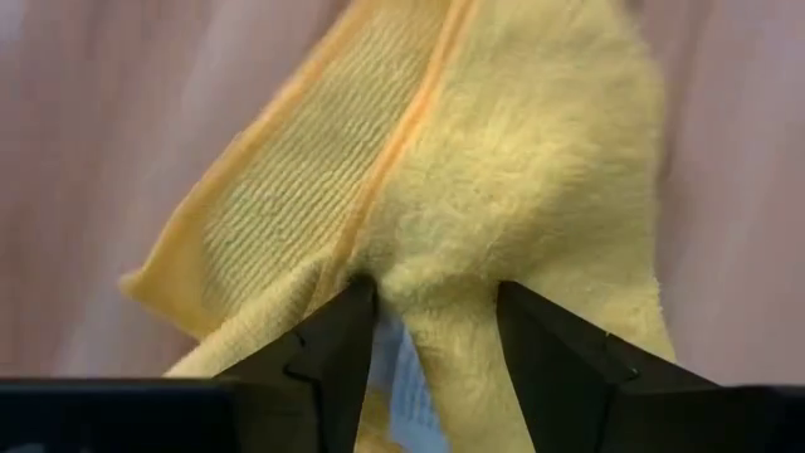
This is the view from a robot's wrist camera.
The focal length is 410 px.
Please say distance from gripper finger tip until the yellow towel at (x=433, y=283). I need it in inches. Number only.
0.3

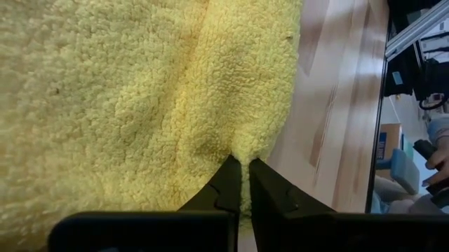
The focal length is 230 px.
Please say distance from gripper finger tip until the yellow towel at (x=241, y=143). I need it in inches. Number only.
0.5

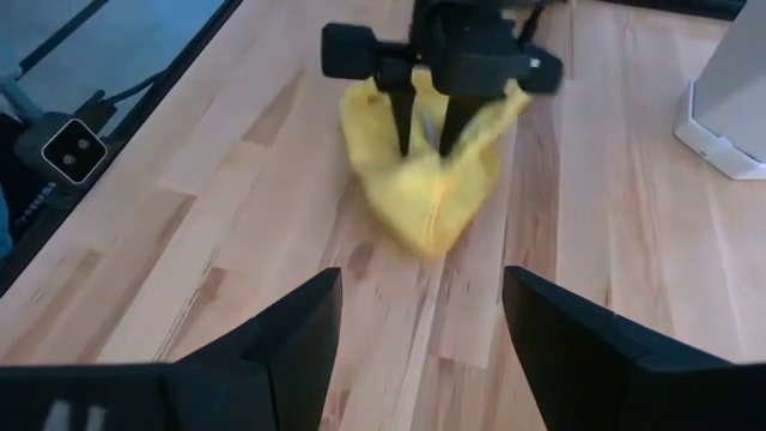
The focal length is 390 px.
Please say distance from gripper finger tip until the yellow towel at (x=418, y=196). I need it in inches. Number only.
7.5

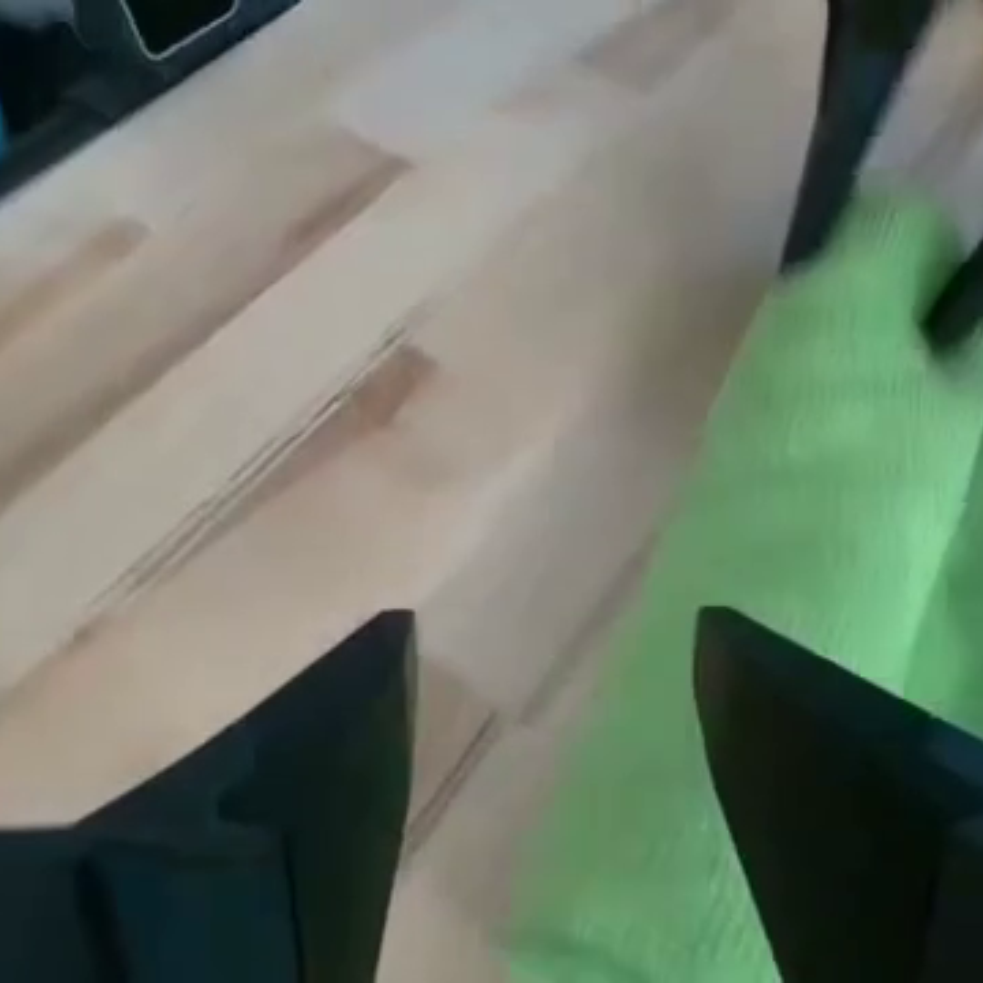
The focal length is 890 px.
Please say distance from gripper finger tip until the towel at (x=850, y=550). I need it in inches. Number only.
3.7

